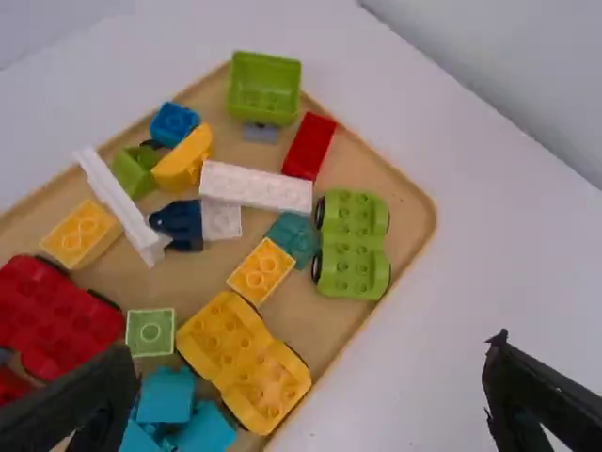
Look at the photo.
### distance camera the yellow brick
a) 565 mm b) 289 mm c) 1106 mm
b) 289 mm

### 100 mm of clearance, enough for the teal block seen at (293,237)?
a) Yes b) No
a) Yes

### width of the yellow brick?
a) 33 mm b) 16 mm
a) 33 mm

### Calculate the distance from the teal block seen at (293,237) to the wooden tray seen at (414,218).
a) 203 mm b) 123 mm
b) 123 mm

### Tell me if the pale green block seen at (150,331) would slide into a 20 mm opening without touching the sides.
a) No b) Yes
a) No

### how long the yellow brick is?
a) 48 mm b) 72 mm
a) 48 mm

